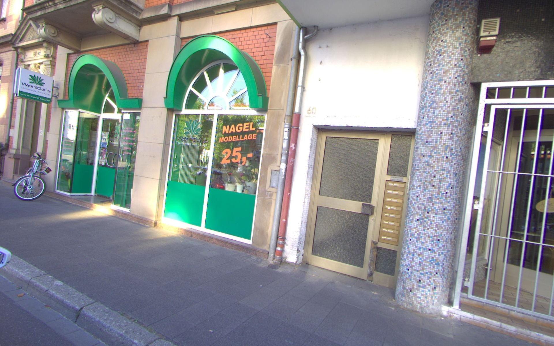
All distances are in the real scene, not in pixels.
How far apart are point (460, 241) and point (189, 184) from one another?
5.25 metres

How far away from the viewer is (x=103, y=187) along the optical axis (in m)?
8.00

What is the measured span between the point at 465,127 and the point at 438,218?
109 cm

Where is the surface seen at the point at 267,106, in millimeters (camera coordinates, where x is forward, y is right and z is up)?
(4850, -185, 1211)

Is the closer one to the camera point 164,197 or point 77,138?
point 164,197

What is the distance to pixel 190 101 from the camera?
602cm

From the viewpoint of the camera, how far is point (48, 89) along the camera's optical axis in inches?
307

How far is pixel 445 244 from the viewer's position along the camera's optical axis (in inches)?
132

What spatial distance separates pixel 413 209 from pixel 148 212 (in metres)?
5.09

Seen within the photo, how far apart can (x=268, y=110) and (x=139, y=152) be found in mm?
3250

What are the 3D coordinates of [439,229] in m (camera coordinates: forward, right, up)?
(3.36, 1.90, -0.56)

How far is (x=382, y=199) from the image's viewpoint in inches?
168

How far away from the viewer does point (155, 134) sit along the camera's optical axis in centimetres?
603

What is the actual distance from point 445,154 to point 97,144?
28.2 ft

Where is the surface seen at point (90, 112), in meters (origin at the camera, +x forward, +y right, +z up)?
(7.87, -5.18, 1.81)

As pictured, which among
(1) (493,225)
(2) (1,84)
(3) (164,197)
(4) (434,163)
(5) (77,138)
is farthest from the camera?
(2) (1,84)

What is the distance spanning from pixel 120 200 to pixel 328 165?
16.8ft

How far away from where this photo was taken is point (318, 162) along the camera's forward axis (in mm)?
4724

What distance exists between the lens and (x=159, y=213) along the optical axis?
6.00m

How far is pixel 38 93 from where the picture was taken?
7616 mm

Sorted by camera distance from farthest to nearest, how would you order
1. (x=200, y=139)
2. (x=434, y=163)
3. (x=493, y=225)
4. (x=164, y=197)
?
(x=164, y=197) > (x=200, y=139) > (x=493, y=225) > (x=434, y=163)

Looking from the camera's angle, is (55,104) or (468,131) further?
(55,104)

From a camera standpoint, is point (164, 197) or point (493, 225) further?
point (164, 197)
